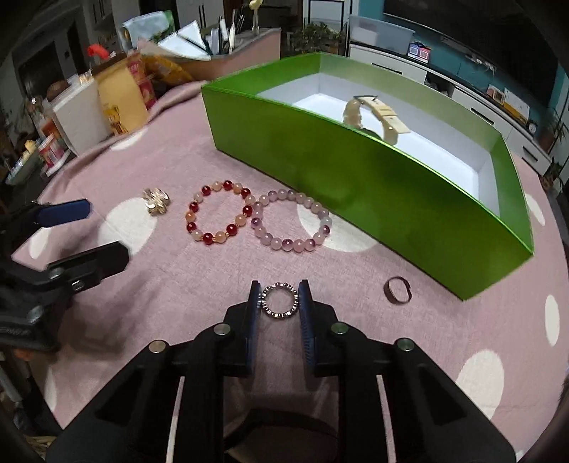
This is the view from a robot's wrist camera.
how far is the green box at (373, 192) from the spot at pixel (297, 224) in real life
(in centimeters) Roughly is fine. The spot at pixel (297, 224) and the green box at (373, 192) are 6 centimetres apart.
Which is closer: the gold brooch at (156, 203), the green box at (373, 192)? In the comparison between the gold brooch at (156, 203) and the green box at (373, 192), the closer to the camera is the green box.
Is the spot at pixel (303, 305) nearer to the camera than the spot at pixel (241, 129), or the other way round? Between the spot at pixel (241, 129) and the spot at pixel (303, 305), the lens is nearest to the spot at pixel (303, 305).
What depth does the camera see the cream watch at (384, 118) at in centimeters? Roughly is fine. Along the camera's viewing axis, the cream watch at (384, 118) is 15 centimetres out.
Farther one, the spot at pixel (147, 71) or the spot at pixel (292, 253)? Between the spot at pixel (147, 71) and the spot at pixel (292, 253), the object deeper in the scene is the spot at pixel (147, 71).
